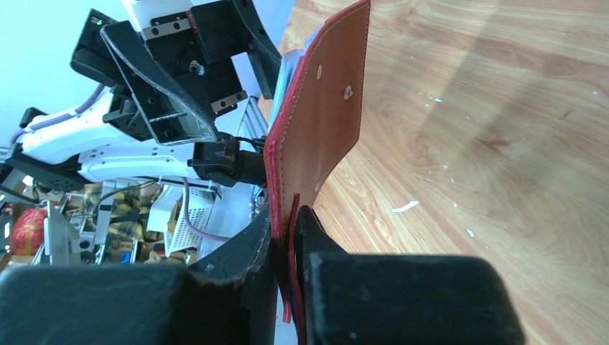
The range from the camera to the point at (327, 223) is 416 mm.
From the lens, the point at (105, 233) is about 886 mm away.
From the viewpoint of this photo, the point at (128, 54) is 232 mm away.
